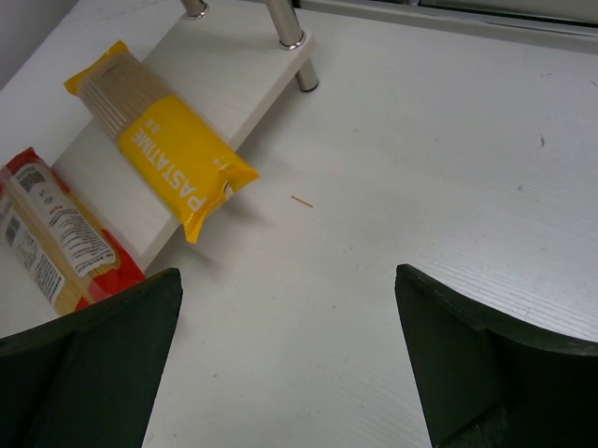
### How far do I need to slide sideways to line up with the yellow bag @ column 192, row 168 (cm)?
Left 8.9 centimeters

### Along the direction of approach, how far does the yellow bag @ column 192, row 168 lie ahead of the tips (cm)?
About 16.6 centimeters

### Relative to my fingertips, how far to the side is the white label @ column 86, row 249 (cm)?
Left 18.2 centimeters

### How far must the jaws travel forward to reach the level of the white label @ column 86, row 249 (cm)?
About 11.0 centimeters

